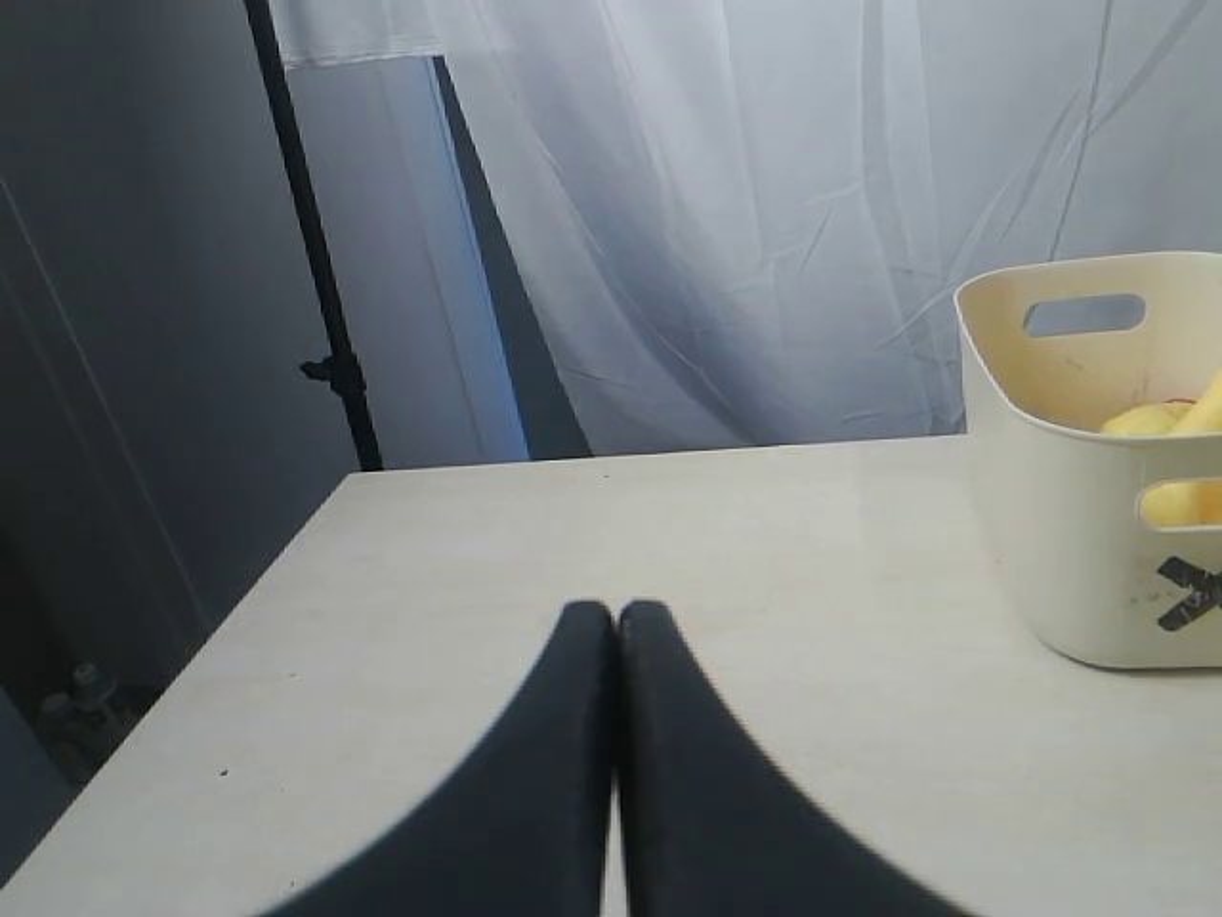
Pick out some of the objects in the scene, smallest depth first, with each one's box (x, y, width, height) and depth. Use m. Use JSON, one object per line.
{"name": "beige plastic basket", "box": [957, 252, 265, 417], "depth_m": 0.462}
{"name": "yellow object", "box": [1140, 481, 65, 46], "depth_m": 0.509}
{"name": "yellow object", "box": [1102, 401, 91, 35], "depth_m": 0.566}
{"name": "white plastic sheet", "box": [430, 0, 792, 453], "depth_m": 0.892}
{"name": "black metal pole", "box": [244, 0, 140, 472], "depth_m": 0.915}

